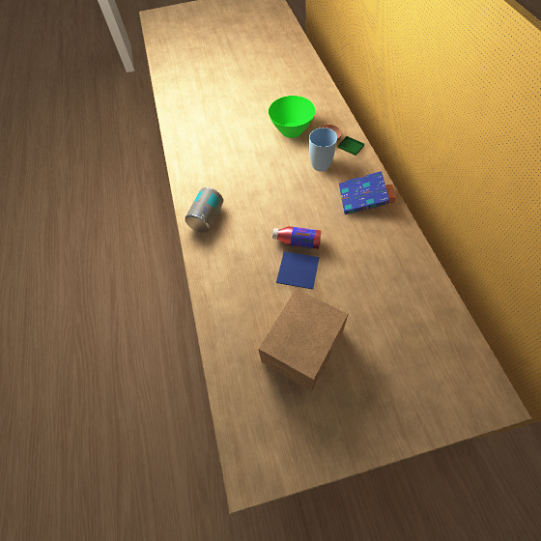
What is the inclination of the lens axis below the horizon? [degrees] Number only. 60
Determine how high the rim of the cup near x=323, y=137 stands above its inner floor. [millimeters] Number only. 106
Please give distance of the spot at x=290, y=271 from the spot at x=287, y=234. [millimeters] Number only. 100
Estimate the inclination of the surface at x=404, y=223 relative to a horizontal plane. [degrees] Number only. 0
